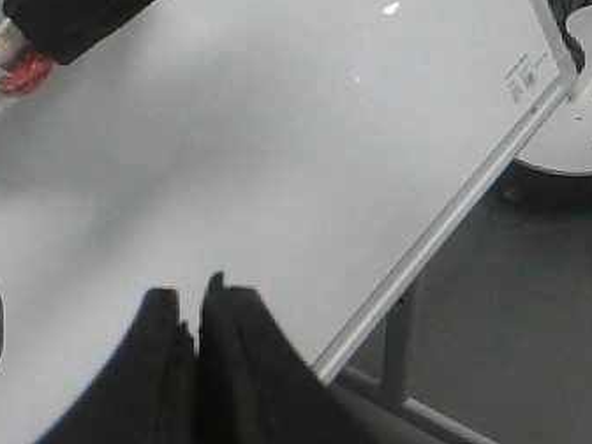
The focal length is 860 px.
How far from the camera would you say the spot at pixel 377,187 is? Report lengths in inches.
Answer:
About 23.3 inches
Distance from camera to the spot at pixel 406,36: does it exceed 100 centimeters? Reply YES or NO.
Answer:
NO
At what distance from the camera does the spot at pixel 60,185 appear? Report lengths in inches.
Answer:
About 16.4 inches
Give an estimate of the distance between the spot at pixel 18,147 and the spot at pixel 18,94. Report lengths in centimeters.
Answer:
About 5.2 centimeters
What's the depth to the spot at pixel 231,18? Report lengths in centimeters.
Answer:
About 50.1 centimeters
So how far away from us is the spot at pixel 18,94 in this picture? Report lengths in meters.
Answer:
About 0.357 meters
